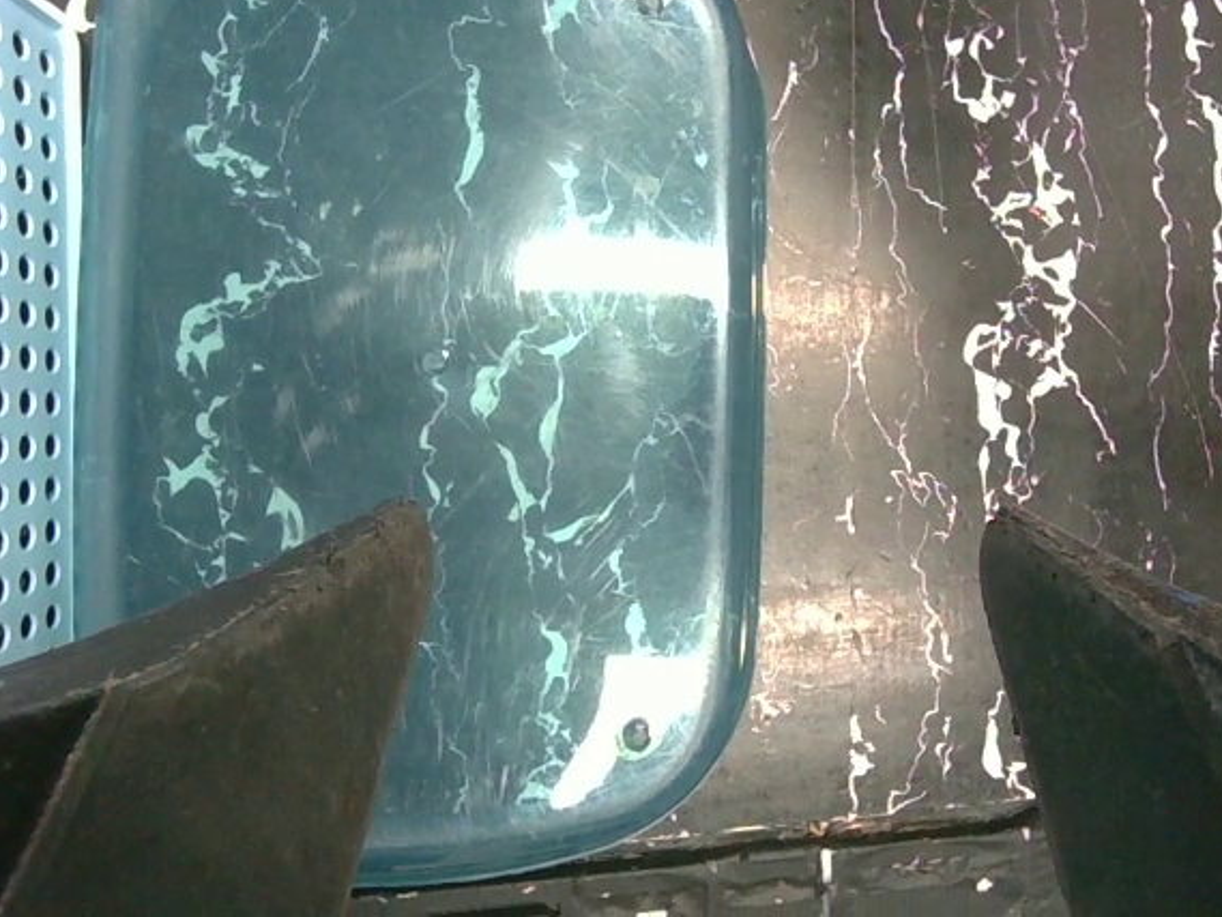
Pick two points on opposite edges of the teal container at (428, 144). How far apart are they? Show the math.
Physical size ~ 25.6 cm
Opposite edges: (78, 386), (761, 386)
Size in the image = 761 - 78 = 683 px
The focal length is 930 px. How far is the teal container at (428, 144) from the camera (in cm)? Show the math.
Depth = focal length * physical size / size in the image = 930 * 25.6 / 683 = 34.9 cm
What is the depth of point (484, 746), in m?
0.37
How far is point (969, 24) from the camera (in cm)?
42.0
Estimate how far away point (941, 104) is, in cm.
41.6
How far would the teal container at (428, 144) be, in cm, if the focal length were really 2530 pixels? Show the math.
Depth = focal length * physical size / size in the image = 2530 * 25.6 / 683 = 94.8 cm
